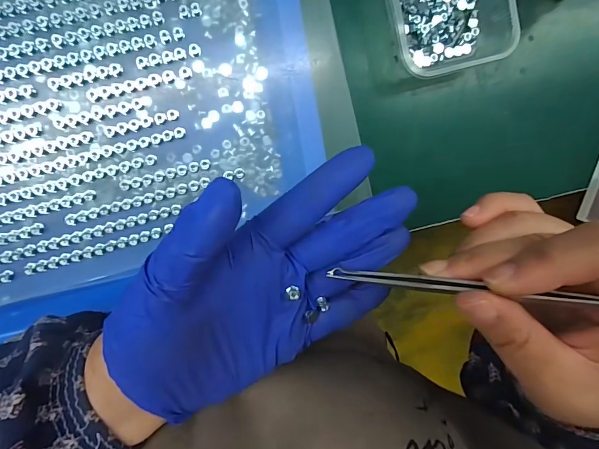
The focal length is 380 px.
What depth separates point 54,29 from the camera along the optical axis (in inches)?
7.63

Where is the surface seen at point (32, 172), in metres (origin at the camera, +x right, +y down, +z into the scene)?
(-0.149, -0.029, 0.202)

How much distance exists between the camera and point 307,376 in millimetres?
212

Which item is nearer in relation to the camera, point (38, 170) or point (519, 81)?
point (38, 170)

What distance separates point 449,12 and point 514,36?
4.6 centimetres

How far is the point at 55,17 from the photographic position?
0.19 m

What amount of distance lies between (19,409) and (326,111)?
0.21 m

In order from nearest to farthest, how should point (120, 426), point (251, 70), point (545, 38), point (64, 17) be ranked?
point (120, 426) → point (64, 17) → point (251, 70) → point (545, 38)

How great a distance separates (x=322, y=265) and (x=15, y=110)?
18.6 centimetres

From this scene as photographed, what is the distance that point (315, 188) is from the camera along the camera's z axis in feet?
0.56

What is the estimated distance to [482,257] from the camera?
0.16m

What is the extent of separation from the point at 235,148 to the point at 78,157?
0.09m

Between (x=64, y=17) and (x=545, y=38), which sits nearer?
(x=64, y=17)

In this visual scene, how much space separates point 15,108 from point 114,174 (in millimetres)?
62

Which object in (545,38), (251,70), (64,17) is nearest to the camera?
(64,17)

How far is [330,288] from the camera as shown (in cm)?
18.9

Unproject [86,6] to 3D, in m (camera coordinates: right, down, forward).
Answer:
(-0.116, -0.119, 0.195)

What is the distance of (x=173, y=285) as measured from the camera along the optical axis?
0.13 metres

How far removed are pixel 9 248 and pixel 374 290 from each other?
0.20m

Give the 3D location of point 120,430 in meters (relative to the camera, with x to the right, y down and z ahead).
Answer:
(-0.081, 0.093, 0.169)

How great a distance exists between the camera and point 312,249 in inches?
7.05

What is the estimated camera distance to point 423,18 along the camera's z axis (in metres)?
0.26

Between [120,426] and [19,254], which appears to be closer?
[120,426]
